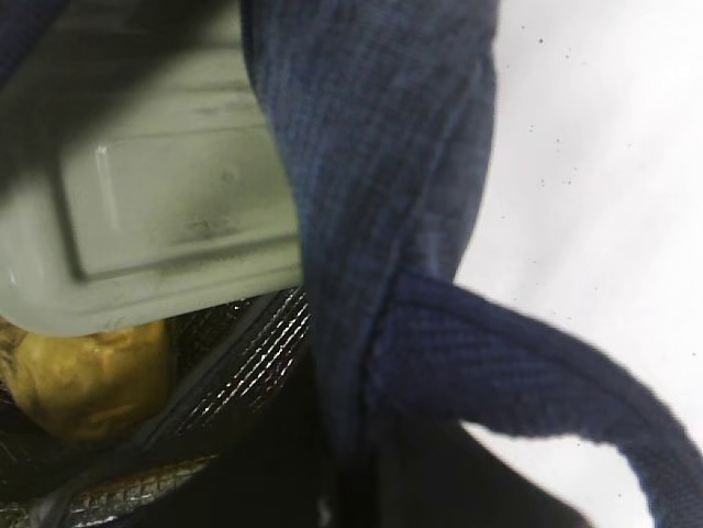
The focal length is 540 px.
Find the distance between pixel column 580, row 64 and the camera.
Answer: About 0.26 meters.
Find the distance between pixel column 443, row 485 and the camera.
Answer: About 0.06 meters.
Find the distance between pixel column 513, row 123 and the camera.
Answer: About 0.26 meters.
